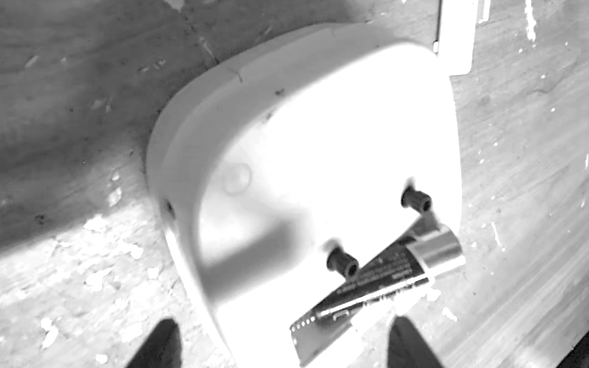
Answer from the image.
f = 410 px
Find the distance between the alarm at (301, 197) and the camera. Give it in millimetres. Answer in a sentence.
The alarm at (301, 197) sits 98 mm from the camera.
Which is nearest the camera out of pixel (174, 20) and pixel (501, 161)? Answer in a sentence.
Looking at pixel (174, 20) and pixel (501, 161), what sits nearer the lens is pixel (174, 20).
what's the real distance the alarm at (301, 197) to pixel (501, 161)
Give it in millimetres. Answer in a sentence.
As the crow flies, the alarm at (301, 197) to pixel (501, 161) is 170 mm.
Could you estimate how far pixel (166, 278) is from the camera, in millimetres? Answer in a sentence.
The z-distance from the camera to pixel (166, 278) is 135 mm.
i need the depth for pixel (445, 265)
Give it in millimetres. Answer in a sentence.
From the lens, pixel (445, 265) is about 119 mm away.
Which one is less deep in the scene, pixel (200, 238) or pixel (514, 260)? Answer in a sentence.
Of pixel (200, 238) and pixel (514, 260), the one in front from the camera's view is pixel (200, 238).
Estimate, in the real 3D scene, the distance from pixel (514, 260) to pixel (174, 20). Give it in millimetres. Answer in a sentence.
Going straight from pixel (514, 260) to pixel (174, 20) covers 255 mm.
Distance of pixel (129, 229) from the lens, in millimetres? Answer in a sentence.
In camera coordinates, pixel (129, 229) has a depth of 122 mm.
